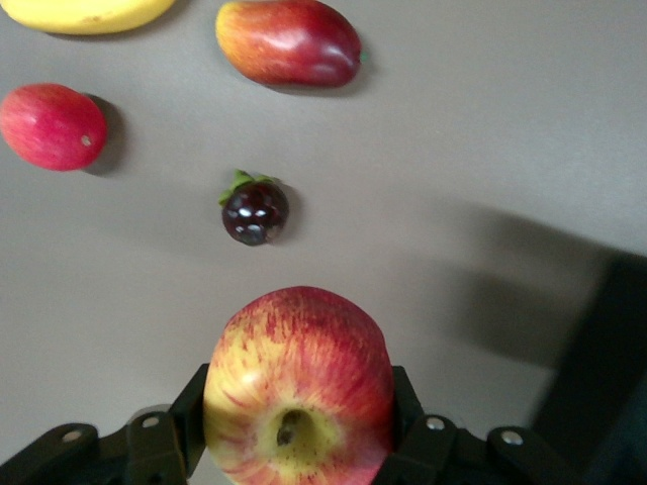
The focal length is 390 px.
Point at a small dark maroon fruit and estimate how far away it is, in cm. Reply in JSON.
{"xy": [255, 204], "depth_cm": 33.7}
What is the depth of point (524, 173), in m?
0.35
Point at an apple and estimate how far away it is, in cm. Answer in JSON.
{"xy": [299, 391], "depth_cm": 12.2}
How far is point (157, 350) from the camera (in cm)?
44.8
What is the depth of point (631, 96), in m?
0.32
